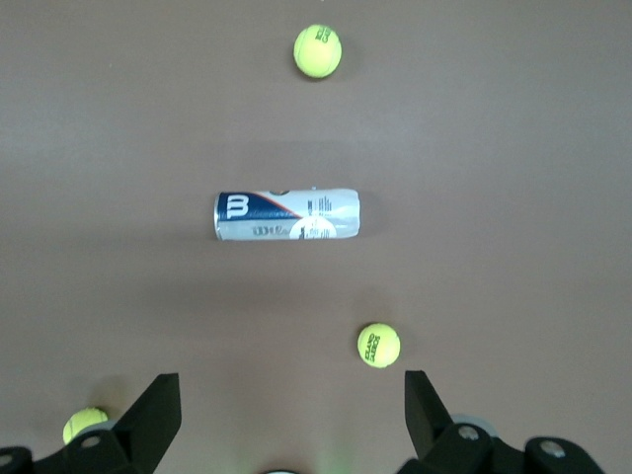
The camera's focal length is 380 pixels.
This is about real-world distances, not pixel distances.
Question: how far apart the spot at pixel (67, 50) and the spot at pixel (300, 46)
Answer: Approximately 365 millimetres.

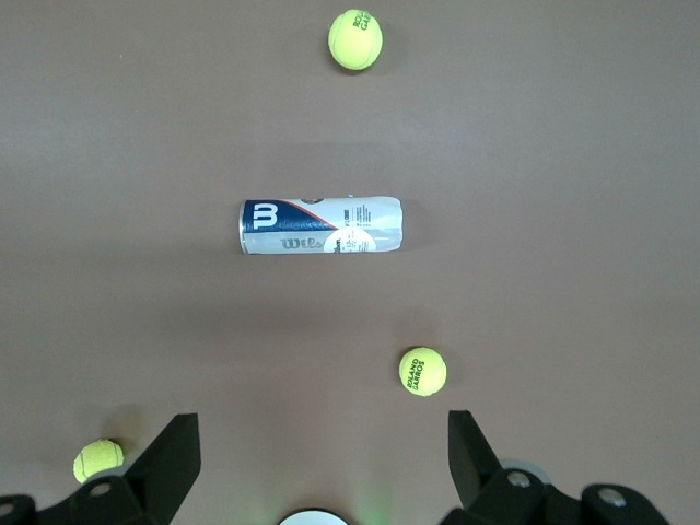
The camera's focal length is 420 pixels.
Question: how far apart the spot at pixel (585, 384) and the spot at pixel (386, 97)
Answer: Approximately 530 millimetres.

